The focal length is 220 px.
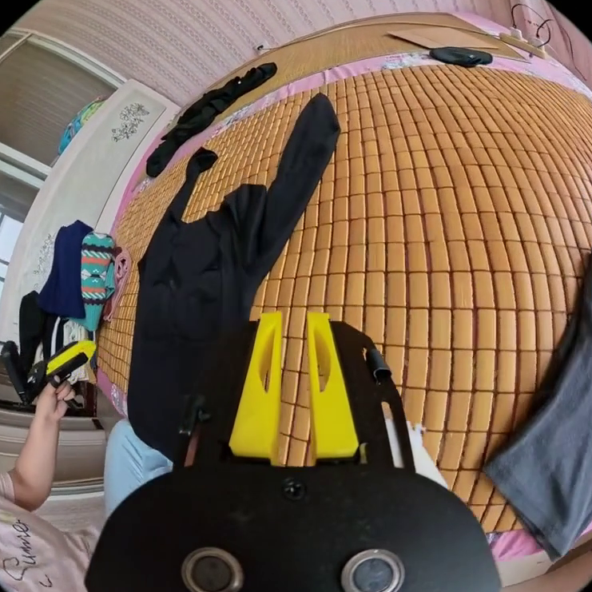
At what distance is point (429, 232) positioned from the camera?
8.69 inches

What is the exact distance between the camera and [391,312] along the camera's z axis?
21.7 cm

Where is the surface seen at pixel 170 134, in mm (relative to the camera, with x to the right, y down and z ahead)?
(-530, -702, 735)

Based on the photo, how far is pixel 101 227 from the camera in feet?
3.07

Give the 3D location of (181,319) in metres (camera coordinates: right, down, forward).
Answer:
(-0.200, 0.039, 0.360)

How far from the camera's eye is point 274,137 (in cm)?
42.0

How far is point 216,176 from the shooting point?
19.13 inches

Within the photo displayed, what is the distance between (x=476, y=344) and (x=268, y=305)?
0.25m

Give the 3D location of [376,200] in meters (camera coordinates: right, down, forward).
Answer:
(0.102, -0.123, 0.263)

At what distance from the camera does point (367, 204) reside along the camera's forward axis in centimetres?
26.8

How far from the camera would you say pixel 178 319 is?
0.36 meters

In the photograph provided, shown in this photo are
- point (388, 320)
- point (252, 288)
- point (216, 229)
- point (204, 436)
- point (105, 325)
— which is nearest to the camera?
point (204, 436)

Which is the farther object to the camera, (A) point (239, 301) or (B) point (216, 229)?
(B) point (216, 229)

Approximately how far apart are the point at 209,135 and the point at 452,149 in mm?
733

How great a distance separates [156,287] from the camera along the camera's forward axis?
1.432 feet

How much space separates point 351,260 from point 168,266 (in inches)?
15.62

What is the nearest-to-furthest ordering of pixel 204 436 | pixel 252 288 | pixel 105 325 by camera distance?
pixel 204 436 → pixel 252 288 → pixel 105 325

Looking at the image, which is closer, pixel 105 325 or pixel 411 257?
pixel 411 257

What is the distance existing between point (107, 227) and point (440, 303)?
147.7 centimetres

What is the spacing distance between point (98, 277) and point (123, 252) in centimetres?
11.8

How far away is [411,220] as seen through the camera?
23.4 centimetres

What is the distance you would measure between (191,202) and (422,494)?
62.4 centimetres

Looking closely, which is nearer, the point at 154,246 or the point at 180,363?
the point at 180,363
